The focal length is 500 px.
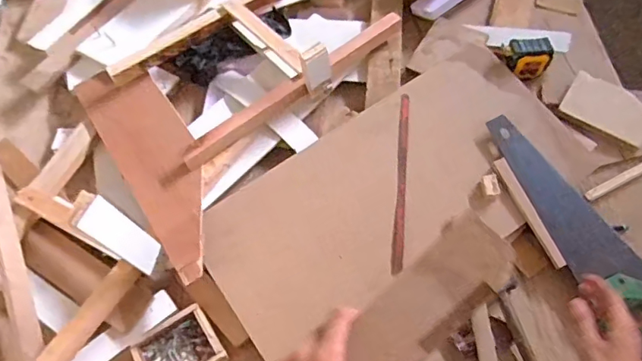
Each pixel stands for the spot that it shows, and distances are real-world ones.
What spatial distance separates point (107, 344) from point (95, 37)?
0.57 m

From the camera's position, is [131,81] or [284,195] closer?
[284,195]

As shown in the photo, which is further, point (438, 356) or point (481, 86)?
point (481, 86)

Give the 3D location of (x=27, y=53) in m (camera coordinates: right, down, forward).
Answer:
(-0.586, -0.254, 1.069)

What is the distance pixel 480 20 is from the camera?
97.5 cm

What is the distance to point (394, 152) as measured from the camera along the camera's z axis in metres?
0.81

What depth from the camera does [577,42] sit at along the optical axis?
3.264ft

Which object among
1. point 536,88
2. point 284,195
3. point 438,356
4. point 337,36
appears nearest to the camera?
point 438,356

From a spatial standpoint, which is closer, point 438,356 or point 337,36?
point 438,356

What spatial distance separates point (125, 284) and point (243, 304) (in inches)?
7.09

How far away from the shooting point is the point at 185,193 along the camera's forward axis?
81.9cm

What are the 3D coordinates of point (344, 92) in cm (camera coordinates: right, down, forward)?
(4.7, -16.3, 94.4)

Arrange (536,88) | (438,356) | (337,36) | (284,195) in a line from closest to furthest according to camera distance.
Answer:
(438,356)
(284,195)
(536,88)
(337,36)

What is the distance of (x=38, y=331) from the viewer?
2.506ft

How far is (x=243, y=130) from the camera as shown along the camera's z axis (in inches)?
33.78

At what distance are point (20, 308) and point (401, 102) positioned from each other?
658 millimetres

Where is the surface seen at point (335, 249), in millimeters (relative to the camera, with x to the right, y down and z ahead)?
(24, 107, 769)

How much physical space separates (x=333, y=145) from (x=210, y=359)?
377mm

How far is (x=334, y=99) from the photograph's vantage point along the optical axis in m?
0.94

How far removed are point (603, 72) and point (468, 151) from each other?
1.149ft

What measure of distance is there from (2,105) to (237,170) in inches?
20.16

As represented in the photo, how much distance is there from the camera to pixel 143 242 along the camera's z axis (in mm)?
721

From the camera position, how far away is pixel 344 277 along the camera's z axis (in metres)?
0.76
